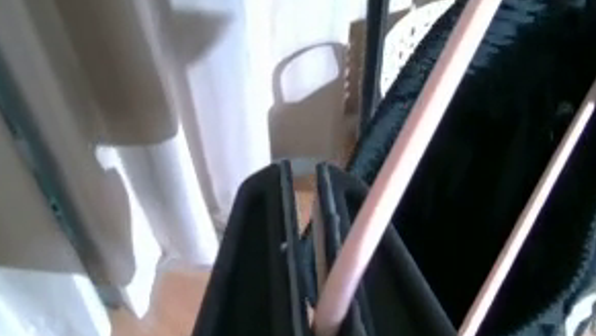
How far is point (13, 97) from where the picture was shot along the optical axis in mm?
748

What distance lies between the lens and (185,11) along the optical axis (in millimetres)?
934

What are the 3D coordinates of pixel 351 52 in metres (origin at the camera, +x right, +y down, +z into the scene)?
(0.092, -0.206, 1.232)

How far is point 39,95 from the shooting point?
759 millimetres

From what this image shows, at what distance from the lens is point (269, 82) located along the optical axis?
1215mm

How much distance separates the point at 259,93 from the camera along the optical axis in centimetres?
112.0

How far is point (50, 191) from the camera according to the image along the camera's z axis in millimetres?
890

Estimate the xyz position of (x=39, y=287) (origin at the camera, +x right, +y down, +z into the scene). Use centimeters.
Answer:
(-40.7, 18.8, 101.6)

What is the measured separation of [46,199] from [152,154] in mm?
192

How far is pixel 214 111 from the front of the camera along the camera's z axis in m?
1.106

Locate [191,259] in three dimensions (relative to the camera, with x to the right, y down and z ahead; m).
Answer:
(-0.207, 0.176, 1.268)

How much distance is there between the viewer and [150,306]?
4.139 feet

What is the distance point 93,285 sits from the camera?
108.9 cm
